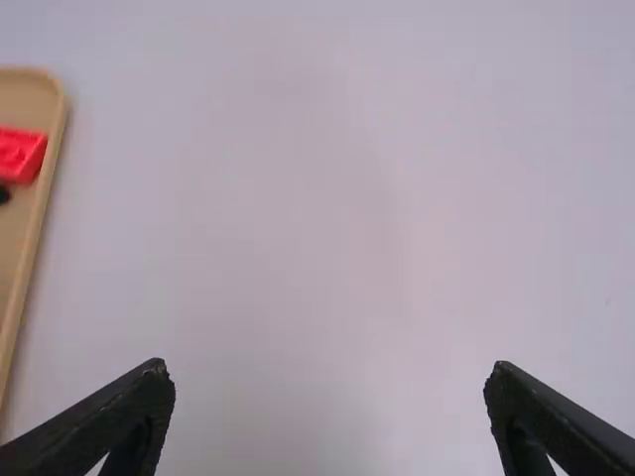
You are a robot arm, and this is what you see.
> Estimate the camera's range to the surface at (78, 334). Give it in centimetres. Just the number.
19.1
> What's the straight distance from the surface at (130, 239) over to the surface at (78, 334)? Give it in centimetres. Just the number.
5.5
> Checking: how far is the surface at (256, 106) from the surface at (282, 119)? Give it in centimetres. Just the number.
2.1
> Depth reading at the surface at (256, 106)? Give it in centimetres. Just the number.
26.6
